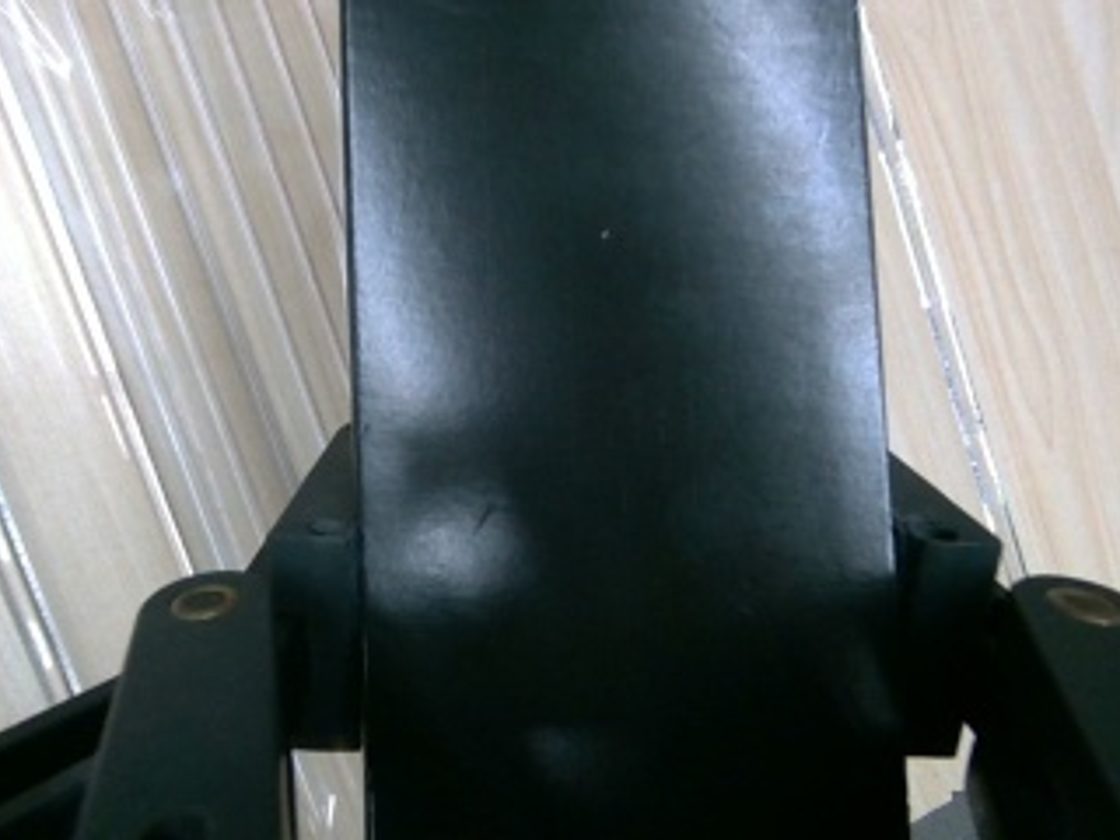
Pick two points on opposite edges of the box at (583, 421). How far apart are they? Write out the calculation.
Physical size ≈ 5.0 cm
Opposite edges: (360, 429), (884, 411)
Apparent size = sqrt((884 - 360)^2 + (429 - 411)^2) = 524 px
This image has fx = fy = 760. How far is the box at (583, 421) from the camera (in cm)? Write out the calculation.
Distance = focal length * physical size / apparent size = 760 * 5.0 / 524 = 7.3 cm
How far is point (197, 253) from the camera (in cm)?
17.9
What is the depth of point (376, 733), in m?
0.072
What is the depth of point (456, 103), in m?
0.073
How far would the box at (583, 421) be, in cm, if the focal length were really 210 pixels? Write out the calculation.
Distance = focal length * physical size / apparent size = 210 * 5.0 / 524 = 2.0 cm
